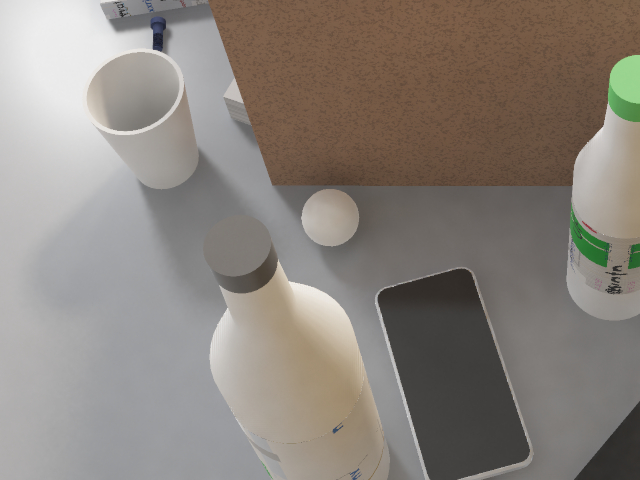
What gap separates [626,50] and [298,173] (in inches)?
10.19

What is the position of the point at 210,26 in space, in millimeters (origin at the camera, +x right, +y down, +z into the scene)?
(-86, -169, 985)

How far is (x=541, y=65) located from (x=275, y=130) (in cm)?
18.9

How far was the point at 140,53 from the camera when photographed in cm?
86.9

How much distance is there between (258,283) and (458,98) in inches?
11.49

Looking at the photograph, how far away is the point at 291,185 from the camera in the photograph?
90.5cm

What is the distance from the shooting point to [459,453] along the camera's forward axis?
2.575ft

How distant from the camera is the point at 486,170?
86.3cm

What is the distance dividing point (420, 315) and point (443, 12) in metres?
0.216

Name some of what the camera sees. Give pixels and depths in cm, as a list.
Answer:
- cup [139,104]: 90.9 cm
- bottle [290,365]: 60.1 cm

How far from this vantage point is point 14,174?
945 millimetres

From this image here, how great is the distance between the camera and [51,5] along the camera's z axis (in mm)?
1020

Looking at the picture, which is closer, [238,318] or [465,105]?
[238,318]

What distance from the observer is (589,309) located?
2.686ft

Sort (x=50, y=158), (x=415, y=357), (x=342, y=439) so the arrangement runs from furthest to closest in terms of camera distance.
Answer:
(x=50, y=158) → (x=415, y=357) → (x=342, y=439)

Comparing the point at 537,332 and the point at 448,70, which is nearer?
the point at 448,70

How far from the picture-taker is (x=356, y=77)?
2.554 ft

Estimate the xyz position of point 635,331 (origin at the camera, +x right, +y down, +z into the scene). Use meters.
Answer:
(0.206, 0.060, 0.815)
